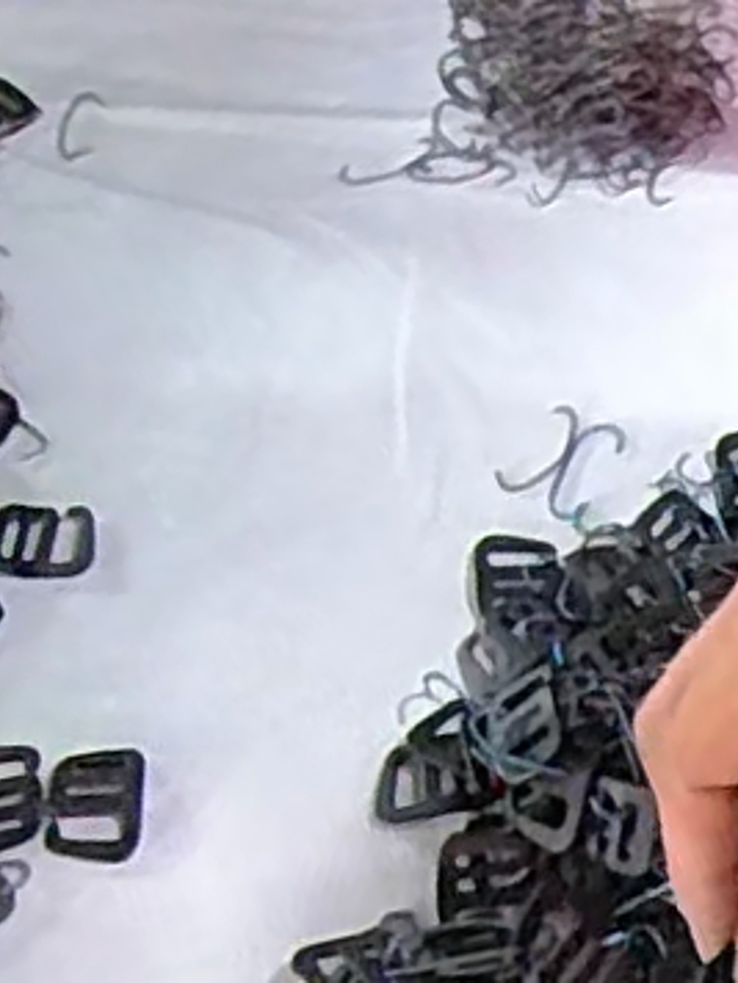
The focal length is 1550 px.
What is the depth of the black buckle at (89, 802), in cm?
42.4
